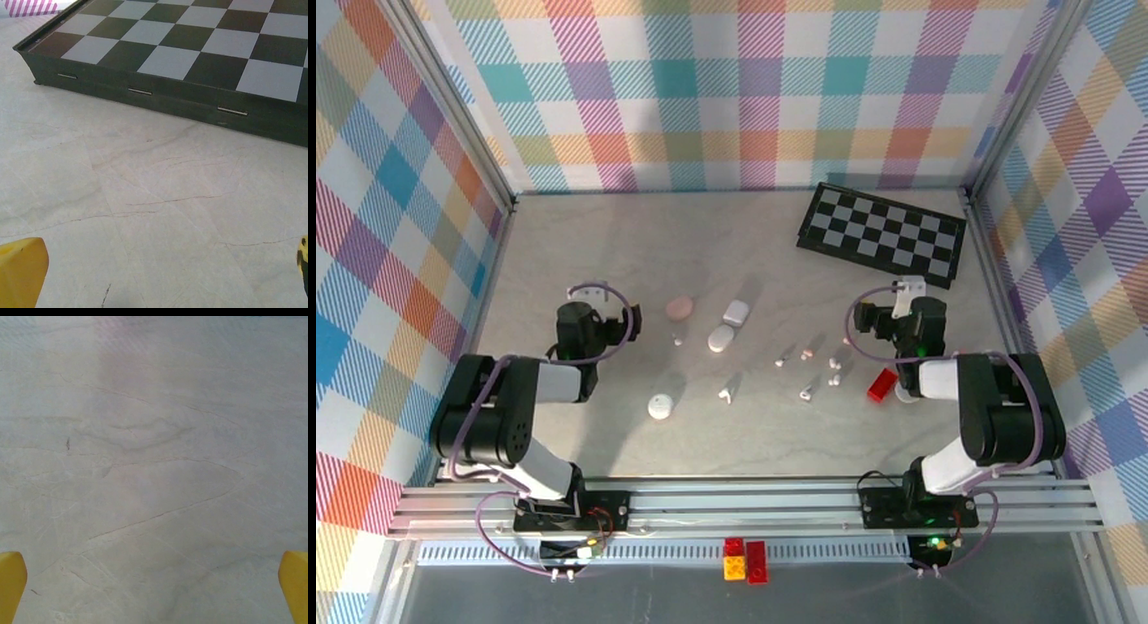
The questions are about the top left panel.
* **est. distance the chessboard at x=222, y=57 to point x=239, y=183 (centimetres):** 10.1
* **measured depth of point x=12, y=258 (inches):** 3.0
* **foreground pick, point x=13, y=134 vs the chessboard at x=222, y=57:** chessboard at x=222, y=57
